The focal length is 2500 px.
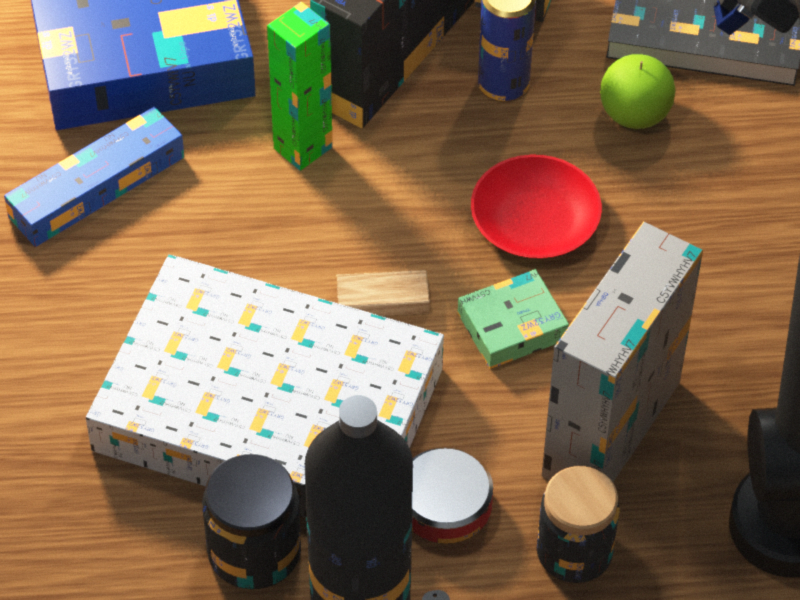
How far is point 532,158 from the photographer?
2.473 meters

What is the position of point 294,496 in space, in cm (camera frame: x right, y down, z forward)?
(-9.1, 16.9, 215.5)

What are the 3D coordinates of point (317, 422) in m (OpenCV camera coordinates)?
(-0.074, 0.110, 2.249)

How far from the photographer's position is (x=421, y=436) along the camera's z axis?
7.573 ft

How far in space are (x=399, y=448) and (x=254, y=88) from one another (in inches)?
25.45

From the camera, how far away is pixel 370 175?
2.487m

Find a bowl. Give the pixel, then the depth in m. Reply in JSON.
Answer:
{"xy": [536, 206], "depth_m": 2.461}

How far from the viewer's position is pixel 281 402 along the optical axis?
7.417 ft

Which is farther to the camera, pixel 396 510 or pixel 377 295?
pixel 377 295

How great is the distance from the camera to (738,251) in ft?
7.990

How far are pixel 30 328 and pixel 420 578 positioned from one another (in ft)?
1.500

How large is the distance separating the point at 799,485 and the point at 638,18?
0.647 metres

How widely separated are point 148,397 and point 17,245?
10.41 inches

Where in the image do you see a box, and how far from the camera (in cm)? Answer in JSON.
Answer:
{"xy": [94, 176], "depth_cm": 243.8}

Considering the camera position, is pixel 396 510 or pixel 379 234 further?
pixel 379 234

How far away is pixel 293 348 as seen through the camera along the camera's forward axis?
7.531ft

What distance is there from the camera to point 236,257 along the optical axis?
95.55 inches

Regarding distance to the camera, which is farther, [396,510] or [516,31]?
[516,31]

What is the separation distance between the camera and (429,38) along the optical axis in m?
2.562
